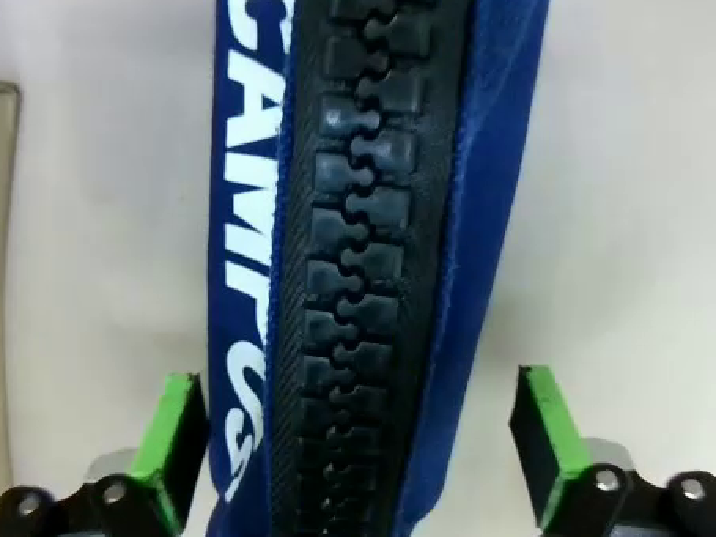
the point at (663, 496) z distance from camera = 10.0cm
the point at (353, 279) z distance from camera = 8.2cm
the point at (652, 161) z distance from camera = 16.9cm
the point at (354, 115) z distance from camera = 7.6cm
